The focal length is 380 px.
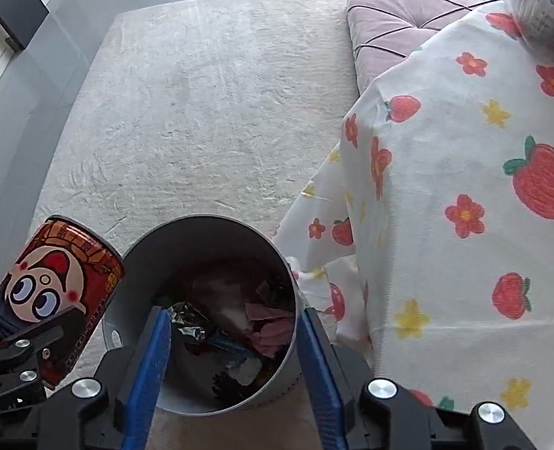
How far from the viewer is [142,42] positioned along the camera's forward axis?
0.994 meters

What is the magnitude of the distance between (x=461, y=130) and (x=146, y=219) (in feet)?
2.082

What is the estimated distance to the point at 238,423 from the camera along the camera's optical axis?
0.579m

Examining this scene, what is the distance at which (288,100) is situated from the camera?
82.9 centimetres

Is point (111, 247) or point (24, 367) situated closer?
point (24, 367)

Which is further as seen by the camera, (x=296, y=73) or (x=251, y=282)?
(x=296, y=73)

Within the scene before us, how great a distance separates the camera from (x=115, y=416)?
0.229 ft

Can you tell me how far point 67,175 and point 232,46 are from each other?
54.8 cm

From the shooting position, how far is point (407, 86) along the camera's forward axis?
1.072 feet

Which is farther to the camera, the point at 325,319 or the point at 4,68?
the point at 4,68

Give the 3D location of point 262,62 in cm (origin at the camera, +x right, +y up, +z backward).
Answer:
(-3.0, 40.9, -88.9)

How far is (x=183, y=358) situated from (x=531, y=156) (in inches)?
22.58

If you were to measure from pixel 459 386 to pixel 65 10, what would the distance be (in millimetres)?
1747

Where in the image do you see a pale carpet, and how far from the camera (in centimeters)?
(209, 106), 85.0 centimeters

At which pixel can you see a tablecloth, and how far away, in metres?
(510, 259), 0.248 metres

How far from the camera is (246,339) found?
532mm

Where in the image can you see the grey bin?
(145, 259)

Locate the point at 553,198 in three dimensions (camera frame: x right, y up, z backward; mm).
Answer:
(239, 22, -261)

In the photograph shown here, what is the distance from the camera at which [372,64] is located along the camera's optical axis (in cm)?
73.3

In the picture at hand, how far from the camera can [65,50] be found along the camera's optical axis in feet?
3.558
